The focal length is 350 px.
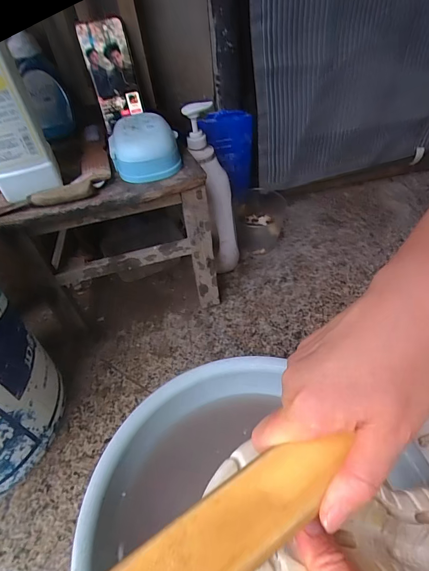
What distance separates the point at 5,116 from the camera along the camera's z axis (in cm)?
39.5

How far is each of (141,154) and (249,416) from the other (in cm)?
37.0

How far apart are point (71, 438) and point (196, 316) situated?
0.282 meters

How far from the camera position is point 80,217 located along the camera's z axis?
18.38 inches

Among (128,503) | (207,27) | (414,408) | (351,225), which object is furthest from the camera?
(351,225)

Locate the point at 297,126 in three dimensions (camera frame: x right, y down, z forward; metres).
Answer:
(0.191, -0.368, 0.800)

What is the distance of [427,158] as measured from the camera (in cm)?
85.8

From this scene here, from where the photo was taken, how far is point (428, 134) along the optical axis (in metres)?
0.809

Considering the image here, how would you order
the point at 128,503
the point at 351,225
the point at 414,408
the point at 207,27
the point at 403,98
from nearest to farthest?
the point at 414,408, the point at 128,503, the point at 207,27, the point at 351,225, the point at 403,98

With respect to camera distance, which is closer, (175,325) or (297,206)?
(175,325)

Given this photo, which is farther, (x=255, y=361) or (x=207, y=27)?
(x=207, y=27)

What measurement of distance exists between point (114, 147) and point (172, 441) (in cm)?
38.8

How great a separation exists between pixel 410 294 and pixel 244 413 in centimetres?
29.6

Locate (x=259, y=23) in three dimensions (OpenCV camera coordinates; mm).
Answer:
(76, -450, 596)

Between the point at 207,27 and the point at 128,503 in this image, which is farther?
the point at 207,27

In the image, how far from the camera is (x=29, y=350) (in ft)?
1.531

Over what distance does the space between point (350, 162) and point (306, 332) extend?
461 millimetres

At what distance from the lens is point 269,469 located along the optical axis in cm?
18.6

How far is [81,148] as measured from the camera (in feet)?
1.777

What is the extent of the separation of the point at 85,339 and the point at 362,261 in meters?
0.561

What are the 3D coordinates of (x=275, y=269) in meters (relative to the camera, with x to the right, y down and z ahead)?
(0.127, -0.033, 0.719)

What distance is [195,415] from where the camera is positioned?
427mm

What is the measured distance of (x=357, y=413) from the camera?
0.575ft
